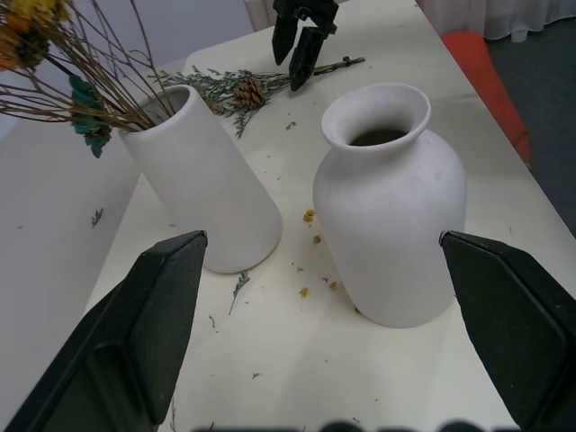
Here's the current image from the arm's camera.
Locate the short round-shouldered white vase with one point.
[391, 202]

